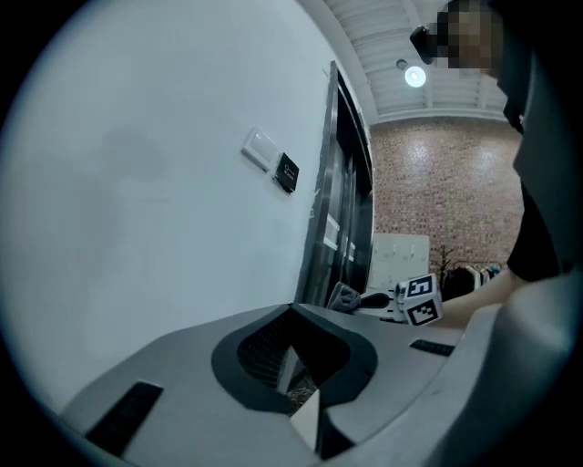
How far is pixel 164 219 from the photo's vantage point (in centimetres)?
16.0

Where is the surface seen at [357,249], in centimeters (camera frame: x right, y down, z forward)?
(101.8, 31.1, 199.1)

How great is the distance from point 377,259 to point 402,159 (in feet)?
8.323

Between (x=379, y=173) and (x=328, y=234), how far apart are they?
9.252ft

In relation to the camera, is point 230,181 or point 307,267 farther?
point 307,267

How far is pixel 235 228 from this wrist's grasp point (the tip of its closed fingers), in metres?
0.198

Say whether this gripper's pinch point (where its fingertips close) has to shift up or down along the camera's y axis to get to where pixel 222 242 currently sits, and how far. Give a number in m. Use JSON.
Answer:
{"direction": "up", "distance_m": 0.030}

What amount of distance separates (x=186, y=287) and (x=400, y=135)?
482.2cm

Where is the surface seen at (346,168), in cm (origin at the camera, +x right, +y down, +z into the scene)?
(66.2, -73.5, 151.2)

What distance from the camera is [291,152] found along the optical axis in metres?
0.389

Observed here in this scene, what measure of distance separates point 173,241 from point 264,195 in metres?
0.209

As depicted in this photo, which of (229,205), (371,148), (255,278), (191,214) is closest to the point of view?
(191,214)

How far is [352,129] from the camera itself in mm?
1251

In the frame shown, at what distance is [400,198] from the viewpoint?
239.0 centimetres

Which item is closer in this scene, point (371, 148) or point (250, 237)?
point (250, 237)

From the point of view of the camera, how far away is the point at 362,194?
2351mm

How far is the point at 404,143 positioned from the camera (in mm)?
2610

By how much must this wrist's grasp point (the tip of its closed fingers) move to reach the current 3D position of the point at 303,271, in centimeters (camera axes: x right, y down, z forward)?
(3.1, 8.0, 31.5)

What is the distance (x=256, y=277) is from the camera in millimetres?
300

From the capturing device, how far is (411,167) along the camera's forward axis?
2.390 meters

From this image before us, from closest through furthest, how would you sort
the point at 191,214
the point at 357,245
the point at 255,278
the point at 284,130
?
the point at 191,214 → the point at 255,278 → the point at 284,130 → the point at 357,245

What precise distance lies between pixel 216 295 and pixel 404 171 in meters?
3.787

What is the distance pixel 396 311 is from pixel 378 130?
16.009ft

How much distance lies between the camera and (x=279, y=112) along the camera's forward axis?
34.1cm

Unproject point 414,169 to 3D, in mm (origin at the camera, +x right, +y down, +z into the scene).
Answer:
(2762, -1358, 2344)

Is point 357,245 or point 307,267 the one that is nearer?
point 307,267

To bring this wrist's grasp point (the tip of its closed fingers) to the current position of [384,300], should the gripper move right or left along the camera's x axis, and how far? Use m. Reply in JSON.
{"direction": "right", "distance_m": 0.214}
